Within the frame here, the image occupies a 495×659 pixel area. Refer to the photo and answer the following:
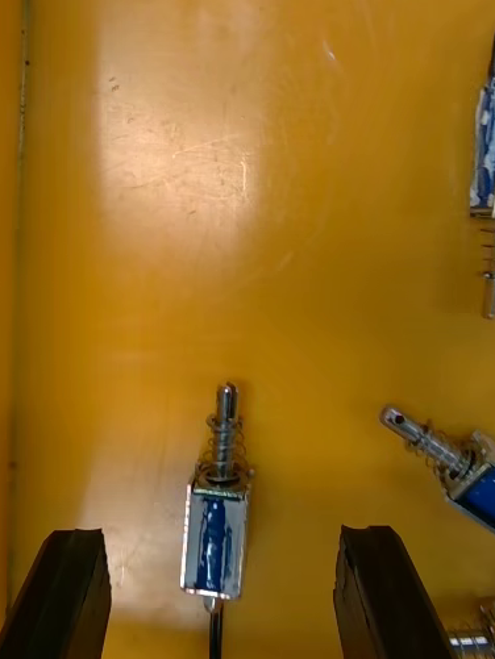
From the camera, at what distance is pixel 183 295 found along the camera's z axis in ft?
0.425

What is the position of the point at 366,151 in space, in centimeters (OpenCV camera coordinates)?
(2.8, -4.1, 11.9)

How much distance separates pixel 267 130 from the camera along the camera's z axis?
11.9 cm

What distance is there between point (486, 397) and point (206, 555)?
3.14 inches

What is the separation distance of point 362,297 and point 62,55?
93 millimetres

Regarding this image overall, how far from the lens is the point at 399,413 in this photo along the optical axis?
12.7cm

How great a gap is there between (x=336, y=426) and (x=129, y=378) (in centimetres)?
5.5

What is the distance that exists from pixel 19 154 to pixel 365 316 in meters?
0.095

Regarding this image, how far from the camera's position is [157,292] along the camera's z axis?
0.426 feet

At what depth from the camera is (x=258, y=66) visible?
0.116 meters

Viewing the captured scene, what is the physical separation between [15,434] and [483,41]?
15.2 cm

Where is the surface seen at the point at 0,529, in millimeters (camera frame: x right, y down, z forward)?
(-69, 56, 145)

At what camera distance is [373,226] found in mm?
123

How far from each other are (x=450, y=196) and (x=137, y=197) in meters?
0.074

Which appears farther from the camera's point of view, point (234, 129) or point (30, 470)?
point (30, 470)

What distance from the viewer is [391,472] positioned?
138 millimetres

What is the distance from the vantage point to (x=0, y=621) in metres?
0.154

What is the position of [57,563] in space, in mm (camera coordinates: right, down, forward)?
(-34, 42, 94)

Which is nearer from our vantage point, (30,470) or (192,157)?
(192,157)

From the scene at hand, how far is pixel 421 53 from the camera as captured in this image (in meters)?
0.113
